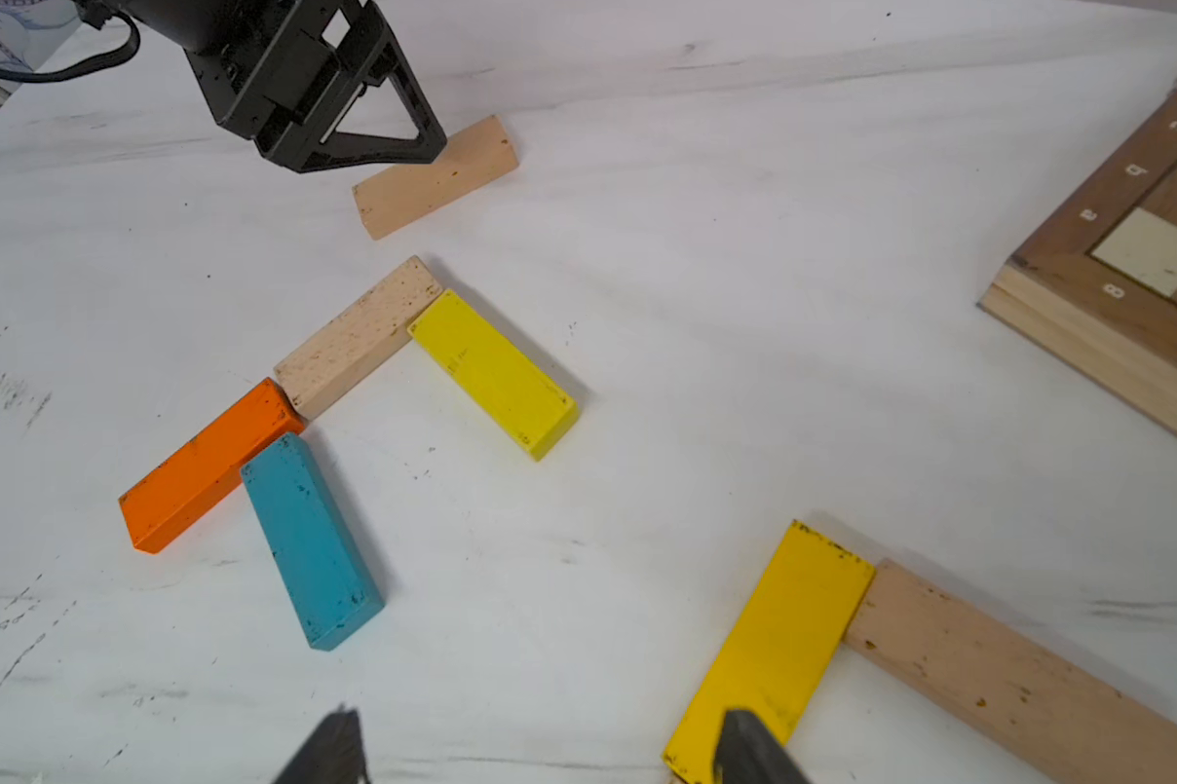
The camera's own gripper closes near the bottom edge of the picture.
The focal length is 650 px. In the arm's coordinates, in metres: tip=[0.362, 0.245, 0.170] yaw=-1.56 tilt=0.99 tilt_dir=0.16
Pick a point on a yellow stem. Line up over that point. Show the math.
Yellow stem: at (782, 643)
Spot straight below the gripper: (639, 769)
Offset right in the image: about 0.052 m
Offset up in the image: about 0.035 m
Image right, in the arm's axes = (cos(yaw), sin(yaw)) = (cos(-1.56), sin(-1.56)) = (0.011, -1.000)
Image up, in the arm's axes = (-sin(yaw), cos(yaw)) = (1.000, 0.011)
Move = offset right * image right + offset up * image up = 0.052 * (0.011, -1.000) + 0.035 * (1.000, 0.011) = (0.036, -0.052) m
Target = tip + move = (0.362, 0.245) + (0.036, -0.052) = (0.398, 0.193) m
Length of the move = sqrt(0.036^2 + (-0.052)^2) = 0.063 m
Lined up to begin with (within 0.02 m)? 0.063 >= 0.02, so no
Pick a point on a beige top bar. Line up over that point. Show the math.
Beige top bar: at (1026, 695)
Spot straight below the gripper: (639, 769)
Offset right in the image: about 0.120 m
Offset up in the image: about 0.019 m
Image right, in the arm's axes = (cos(yaw), sin(yaw)) = (cos(-1.56), sin(-1.56)) = (0.011, -1.000)
Image up, in the arm's axes = (-sin(yaw), cos(yaw)) = (1.000, 0.011)
Move = offset right * image right + offset up * image up = 0.120 * (0.011, -1.000) + 0.019 * (1.000, 0.011) = (0.020, -0.120) m
Target = tip + move = (0.362, 0.245) + (0.020, -0.120) = (0.382, 0.125) m
Length of the move = sqrt(0.020^2 + (-0.120)^2) = 0.122 m
Lined up to begin with (within 0.02 m)? 0.122 >= 0.02, so no
